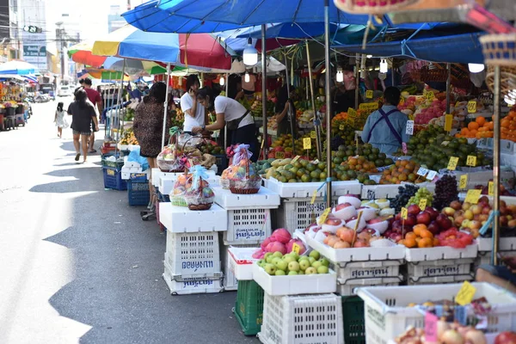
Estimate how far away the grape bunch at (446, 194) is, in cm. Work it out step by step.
Endpoints: (445, 174), (445, 207)
Actual span: about 27.5 cm
Span in pixels = 207 - 174 = 33 px
Focal length: about 680 px
Depth = focal length * actual span / span in pixels = 680 * 27.5 / 33 = 566.7 cm
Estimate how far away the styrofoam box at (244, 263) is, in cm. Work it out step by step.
Endpoints: (243, 247), (243, 280)
Actual span: about 26.4 cm
Span in pixels = 280 - 247 = 33 px
Depth = focal length * actual span / span in pixels = 680 * 26.4 / 33 = 544.0 cm
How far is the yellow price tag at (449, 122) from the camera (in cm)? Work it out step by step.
Endpoints: (449, 113), (447, 131)
Actual span: about 25.0 cm
Span in pixels = sqrt((449 - 447)^2 + (131 - 113)^2) = 18 px
Depth = focal length * actual span / span in pixels = 680 * 25.0 / 18 = 944.4 cm
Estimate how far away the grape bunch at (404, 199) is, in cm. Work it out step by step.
Endpoints: (418, 186), (395, 212)
Actual span: about 29.8 cm
Span in pixels = sqrt((418 - 395)^2 + (212 - 186)^2) = 35 px
Depth = focal length * actual span / span in pixels = 680 * 29.8 / 35 = 579.0 cm
